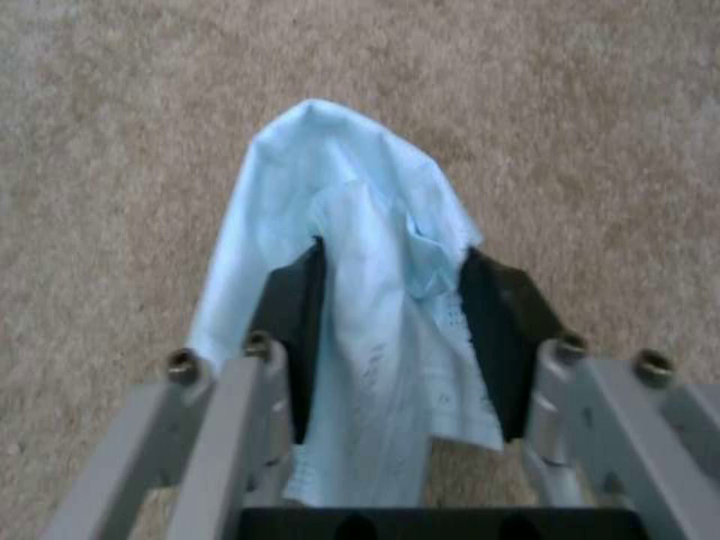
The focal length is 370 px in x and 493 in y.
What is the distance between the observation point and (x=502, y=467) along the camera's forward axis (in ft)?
0.406

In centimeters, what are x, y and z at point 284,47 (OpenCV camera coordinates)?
(-3.5, -7.6, 16.5)

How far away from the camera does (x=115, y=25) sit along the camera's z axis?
16.5 centimetres

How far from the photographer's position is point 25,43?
0.521 feet

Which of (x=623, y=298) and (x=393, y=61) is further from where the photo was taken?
(x=393, y=61)

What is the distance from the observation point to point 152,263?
12.9 cm

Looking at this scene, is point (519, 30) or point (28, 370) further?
point (519, 30)

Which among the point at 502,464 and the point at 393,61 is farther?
the point at 393,61

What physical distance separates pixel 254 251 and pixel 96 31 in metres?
0.119

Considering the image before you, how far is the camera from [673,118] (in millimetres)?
162

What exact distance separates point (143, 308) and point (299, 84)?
0.301ft

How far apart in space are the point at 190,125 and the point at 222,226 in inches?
1.84

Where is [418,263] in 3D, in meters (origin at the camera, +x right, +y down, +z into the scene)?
(0.020, -0.002, 0.125)

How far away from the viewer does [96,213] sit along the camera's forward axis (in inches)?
5.29

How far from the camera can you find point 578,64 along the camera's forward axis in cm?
17.0

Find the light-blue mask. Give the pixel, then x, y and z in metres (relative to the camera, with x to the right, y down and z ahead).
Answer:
(352,225), at (-0.003, -0.011, 0.123)

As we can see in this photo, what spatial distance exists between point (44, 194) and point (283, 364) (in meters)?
0.122

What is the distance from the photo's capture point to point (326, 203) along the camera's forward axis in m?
0.127
